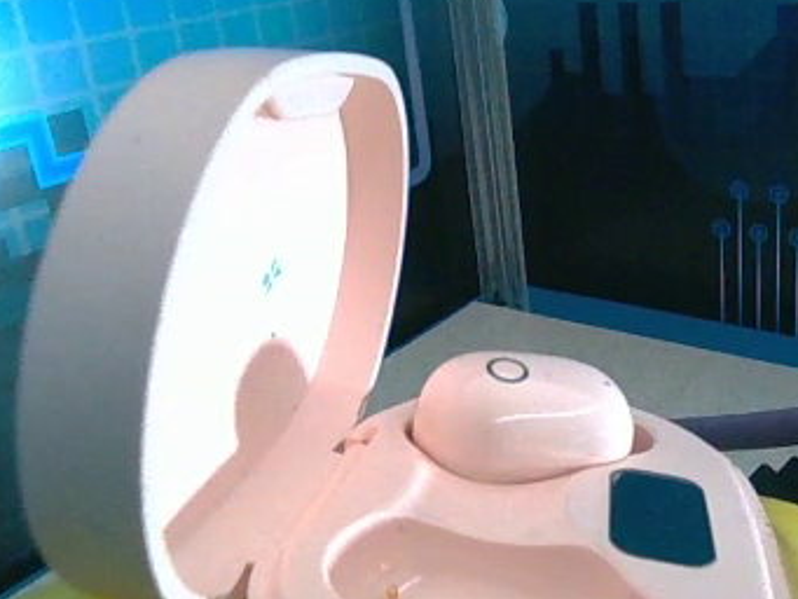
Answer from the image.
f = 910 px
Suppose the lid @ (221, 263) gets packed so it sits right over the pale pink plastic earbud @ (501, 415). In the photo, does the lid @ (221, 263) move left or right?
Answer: right
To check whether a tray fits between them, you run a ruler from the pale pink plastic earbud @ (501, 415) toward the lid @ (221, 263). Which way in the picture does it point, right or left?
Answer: left
